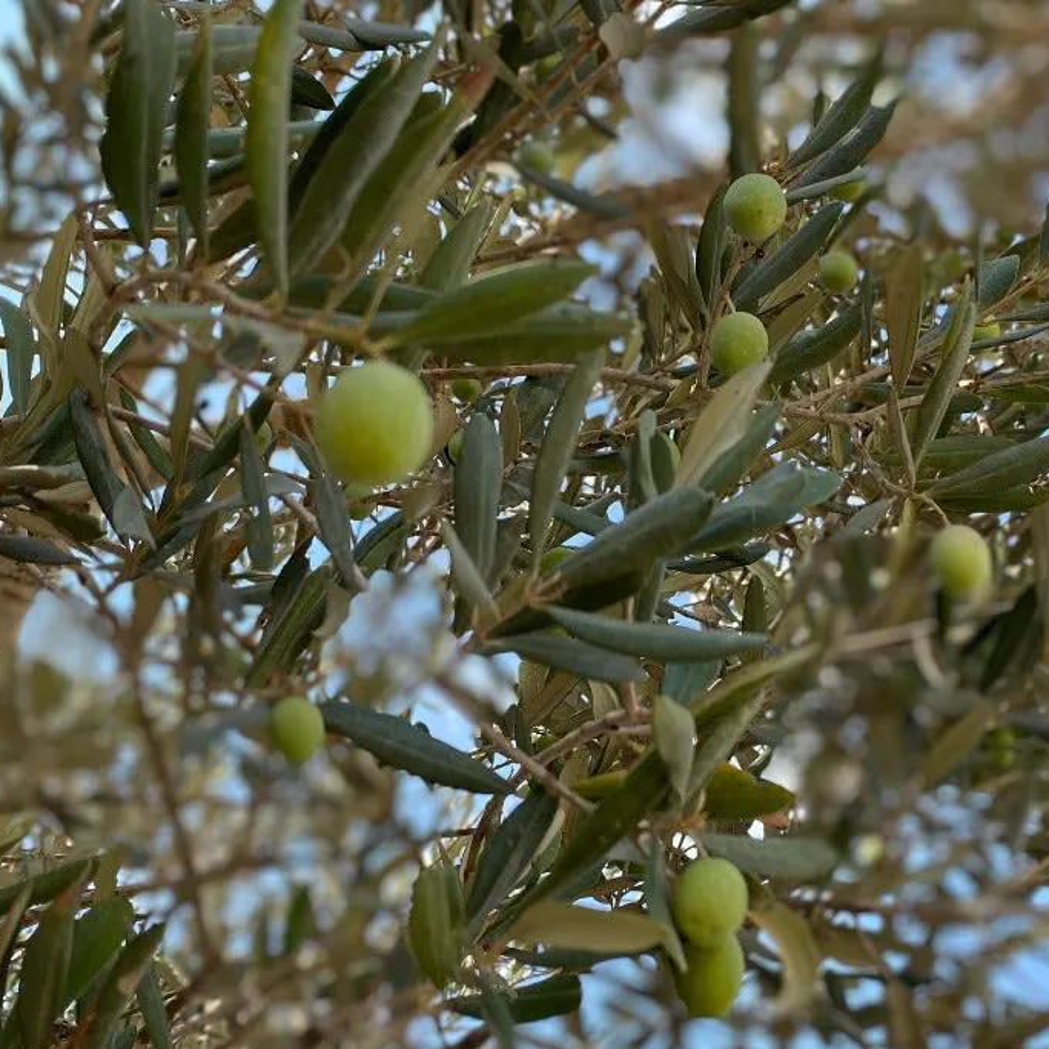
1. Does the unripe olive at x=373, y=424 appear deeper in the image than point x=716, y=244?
no
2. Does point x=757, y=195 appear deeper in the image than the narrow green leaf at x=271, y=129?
yes
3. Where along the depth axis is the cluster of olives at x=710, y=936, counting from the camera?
17.8 in
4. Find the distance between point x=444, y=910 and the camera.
18.4 in
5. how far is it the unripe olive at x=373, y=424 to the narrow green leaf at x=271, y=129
2.1 in
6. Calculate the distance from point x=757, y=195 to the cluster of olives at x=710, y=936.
6.8 in
